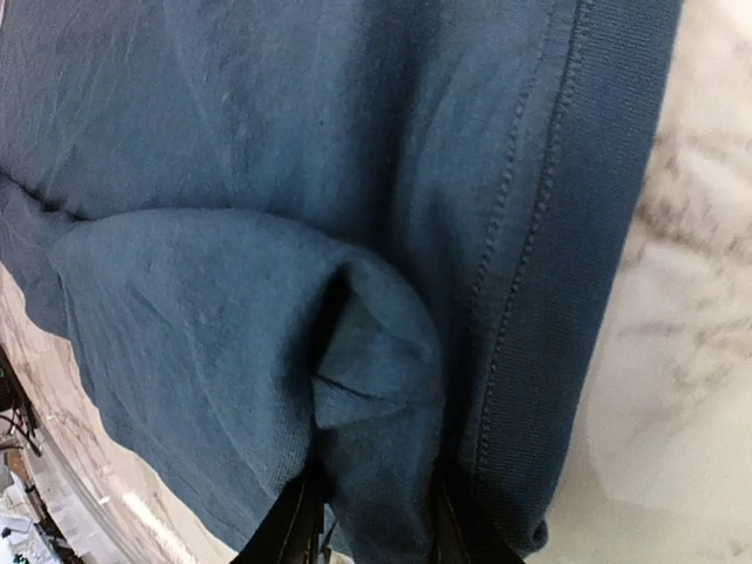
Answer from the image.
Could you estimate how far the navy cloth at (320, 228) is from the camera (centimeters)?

9.2

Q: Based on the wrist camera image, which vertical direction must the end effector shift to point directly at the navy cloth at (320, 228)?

up

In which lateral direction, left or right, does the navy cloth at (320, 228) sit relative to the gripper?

left

